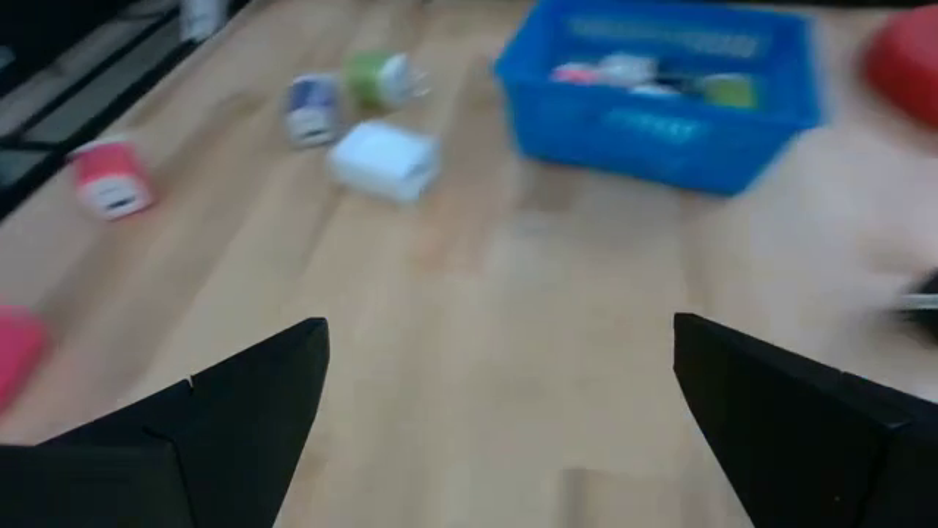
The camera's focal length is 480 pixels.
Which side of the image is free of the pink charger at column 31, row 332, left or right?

right

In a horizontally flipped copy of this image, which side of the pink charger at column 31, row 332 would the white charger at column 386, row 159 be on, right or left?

left

